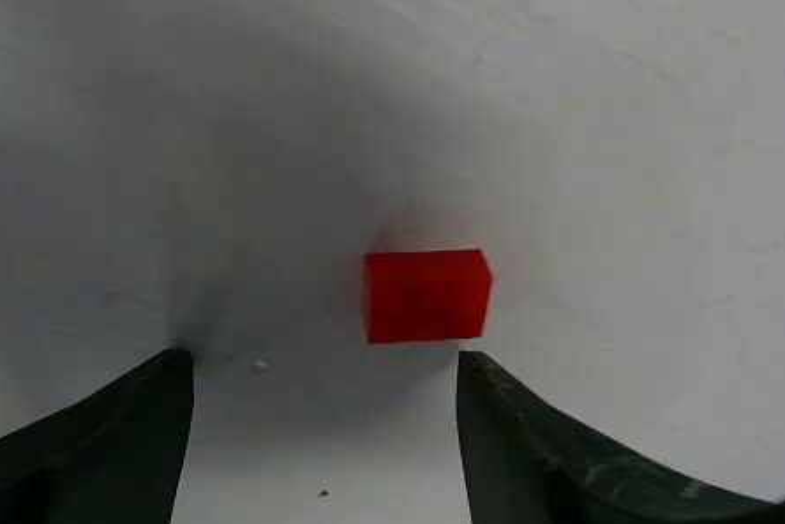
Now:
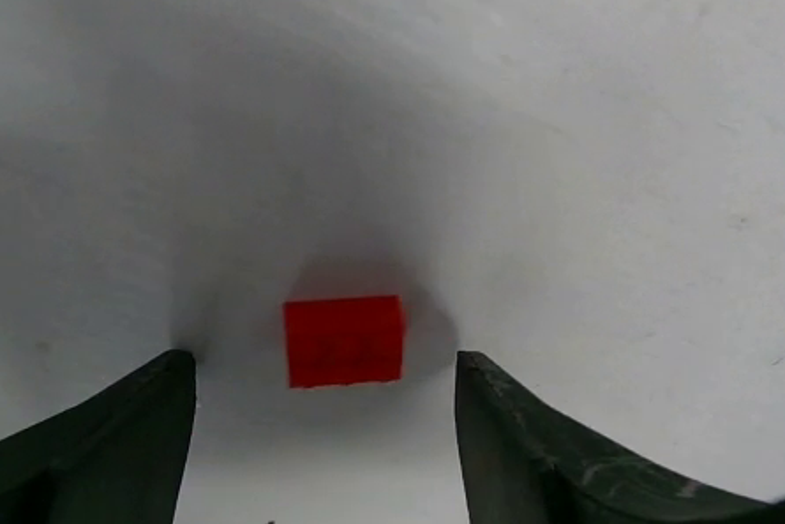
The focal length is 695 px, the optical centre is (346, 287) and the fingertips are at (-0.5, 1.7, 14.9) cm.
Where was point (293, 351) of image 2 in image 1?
[374, 306]
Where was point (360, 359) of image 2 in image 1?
[444, 313]
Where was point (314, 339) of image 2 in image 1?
[397, 292]
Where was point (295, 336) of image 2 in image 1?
[377, 288]
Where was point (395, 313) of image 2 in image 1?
[477, 268]
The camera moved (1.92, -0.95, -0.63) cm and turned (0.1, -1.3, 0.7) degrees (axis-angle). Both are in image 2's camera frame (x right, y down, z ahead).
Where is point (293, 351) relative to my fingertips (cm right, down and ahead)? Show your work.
In image 1: (374, 306)
Lens distortion: small
Corrected for the turn = (374, 306) rotated by (-0.1, 1.3, -0.7) degrees = (390, 307)
Shift in x = 390 − 293 = 97 px
Pixels from centre = 390 − 346 = 44 px
Depth = (focal length × move right − pixels from centre × move ahead) ÷ shift = (695 × 1.92 − 44 × (-0.63)) ÷ 97 = (1334.4 − (-27.72)) ÷ 97 = 1362.12 ÷ 97 = 14.0 cm
Right of the camera = (x − centre x) × depth ÷ focal length = (293 − 346) × 14.0 ÷ 695 = -1.1 cm
Down from the camera = (y − centre y) × depth ÷ focal length = (351 − 287) × 14.0 ÷ 695 = 1.3 cm
From the fingertips = (right, down, depth) − fingertips = (-1.1, 1.3, 14.0) − (-0.5, 1.7, 14.9) = (-0.6, -0.4, -0.9) cm
Would the fingertips close on that exact spot? yes
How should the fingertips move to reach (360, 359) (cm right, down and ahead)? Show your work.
In image 1: (444, 313)
Lens distortion: small
Corrected for the turn = (444, 313) rotated by (-0.1, 1.3, -0.7) degrees = (460, 313)
Shift in x = 460 − 360 = 100 px
Pixels from centre = 460 − 346 = 114 px
Depth = (focal length × move right − pixels from centre × move ahead) ÷ shift = (695 × 1.92 − 114 × (-0.63)) ÷ 100 = (1334.4 − (-71.82)) ÷ 100 = 1406.22 ÷ 100 = 14.1 cm
Right of the camera = (x − centre x) × depth ÷ focal length = (360 − 346) × 14.1 ÷ 695 = 0.3 cm
Down from the camera = (y − centre y) × depth ÷ focal length = (359 − 287) × 14.1 ÷ 695 = 1.5 cm
From the fingertips = (right, down, depth) − fingertips = (0.3, 1.5, 14.1) − (-0.5, 1.7, 14.9) = (0.8, -0.2, -0.8) cm
Would the fingertips close on that exact spot? yes
